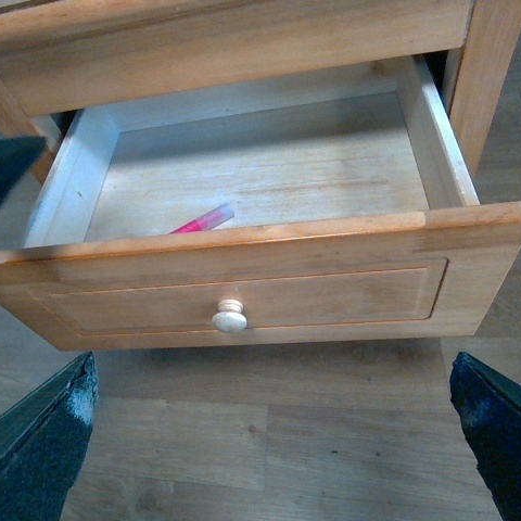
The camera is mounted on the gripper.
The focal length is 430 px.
Using clock directions with 12 straight ahead, is the open drawer @ (339, 288) nearer 9 o'clock or 3 o'clock for someone behind the camera facing the same way? -> 3 o'clock
Suppose a robot drags the open drawer @ (339, 288) a little to the left. Relative to the image, is that toward the centre or away from the centre? -> toward the centre
